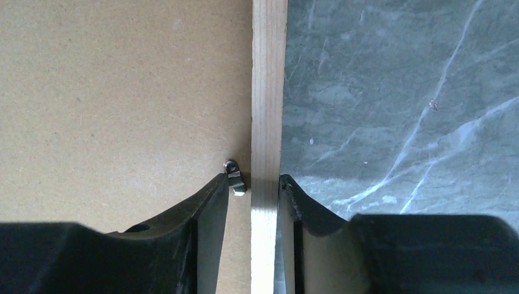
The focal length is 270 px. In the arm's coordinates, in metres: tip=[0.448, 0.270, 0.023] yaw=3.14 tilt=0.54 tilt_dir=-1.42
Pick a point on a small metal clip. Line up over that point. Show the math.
Small metal clip: at (233, 171)
Going straight down, the gripper lands at: (254, 179)
Gap right in the picture ≈ -0.013 m
Gap up in the picture ≈ 0.002 m
Picture right, in the arm's axes = (cos(yaw), sin(yaw)) = (cos(3.14), sin(3.14)) = (-1.000, 0.002)
Picture up, in the arm's axes = (-sin(yaw), cos(yaw)) = (-0.002, -1.000)
Move = gap right × picture right + gap up × picture up = -0.013 × (-1.000, 0.002) + 0.002 × (-0.002, -1.000) = (0.013, -0.002) m
New position = tip + move = (0.448, 0.270) + (0.013, -0.002) = (0.461, 0.268) m
Distance to move = √(0.013² + (-0.002)²) = 0.013 m
Lined up before the move (within 0.02 m)? 0.013 < 0.02, so yes
